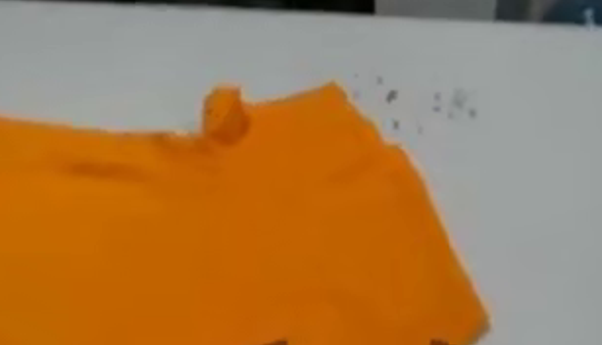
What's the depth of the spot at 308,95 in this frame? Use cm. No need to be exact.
54 cm

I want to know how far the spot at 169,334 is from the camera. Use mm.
364 mm

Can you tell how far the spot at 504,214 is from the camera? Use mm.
420 mm

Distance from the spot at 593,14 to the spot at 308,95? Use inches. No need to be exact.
53 in

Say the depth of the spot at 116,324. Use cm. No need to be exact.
37 cm

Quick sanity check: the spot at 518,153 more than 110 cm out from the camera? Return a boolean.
False

